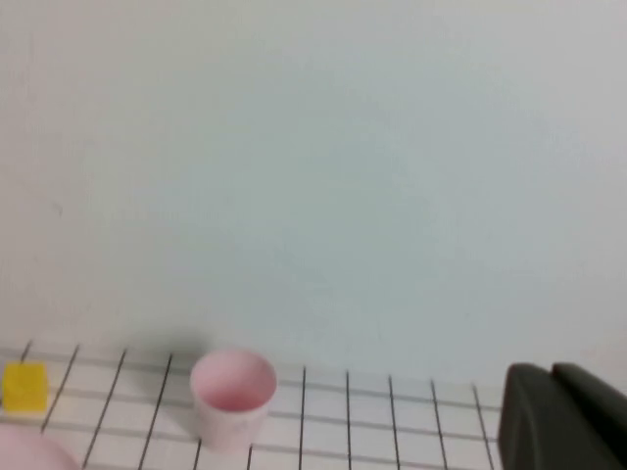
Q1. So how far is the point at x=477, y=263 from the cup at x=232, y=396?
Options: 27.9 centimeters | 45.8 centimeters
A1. 27.9 centimeters

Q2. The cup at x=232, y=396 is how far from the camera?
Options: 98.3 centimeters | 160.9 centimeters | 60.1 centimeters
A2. 60.1 centimeters

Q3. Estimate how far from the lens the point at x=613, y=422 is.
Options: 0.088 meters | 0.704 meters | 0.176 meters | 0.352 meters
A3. 0.088 meters

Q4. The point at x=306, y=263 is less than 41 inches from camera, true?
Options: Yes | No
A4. Yes

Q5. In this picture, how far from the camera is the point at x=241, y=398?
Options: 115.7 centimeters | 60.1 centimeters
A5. 60.1 centimeters

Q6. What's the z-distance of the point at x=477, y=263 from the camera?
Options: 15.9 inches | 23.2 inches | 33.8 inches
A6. 23.2 inches

